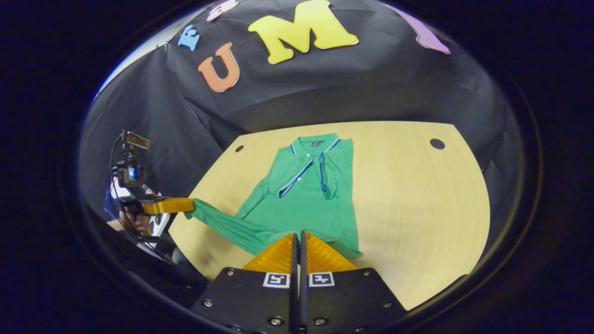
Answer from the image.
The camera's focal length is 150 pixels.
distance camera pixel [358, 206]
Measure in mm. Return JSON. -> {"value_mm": 301}
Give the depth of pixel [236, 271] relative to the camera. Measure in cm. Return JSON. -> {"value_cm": 6.1}
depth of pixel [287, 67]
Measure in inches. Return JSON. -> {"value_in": 15.8}
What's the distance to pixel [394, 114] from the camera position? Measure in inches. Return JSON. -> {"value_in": 16.3}
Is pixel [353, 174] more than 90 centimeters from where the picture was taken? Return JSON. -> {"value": false}
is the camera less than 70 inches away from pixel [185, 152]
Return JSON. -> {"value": true}
